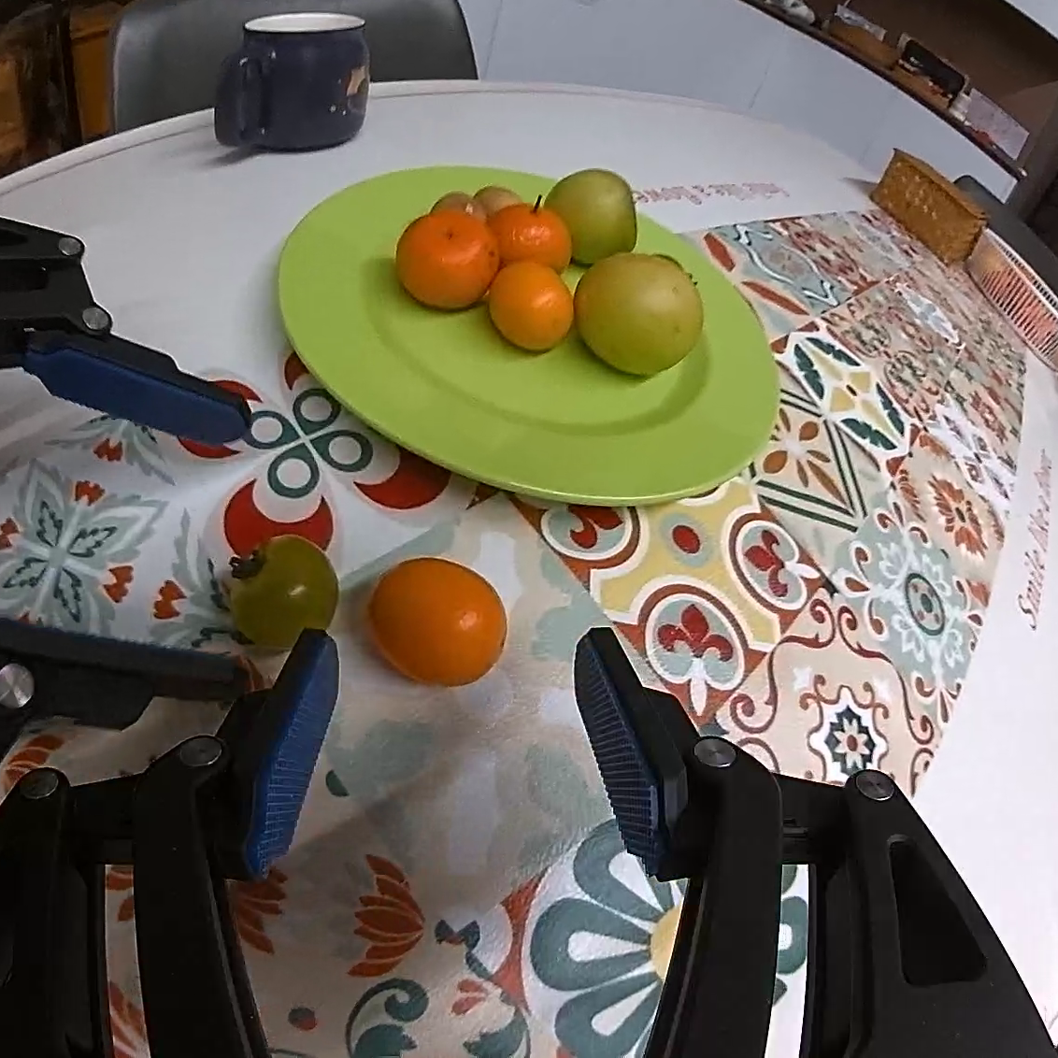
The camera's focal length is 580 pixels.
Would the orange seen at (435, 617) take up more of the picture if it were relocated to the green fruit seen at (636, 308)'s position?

no

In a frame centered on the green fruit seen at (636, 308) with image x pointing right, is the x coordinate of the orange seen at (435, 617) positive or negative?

negative

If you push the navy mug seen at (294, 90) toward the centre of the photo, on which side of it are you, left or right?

left

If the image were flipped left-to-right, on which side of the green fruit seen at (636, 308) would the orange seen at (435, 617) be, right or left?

right

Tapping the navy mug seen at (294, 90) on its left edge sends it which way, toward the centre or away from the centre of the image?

toward the centre

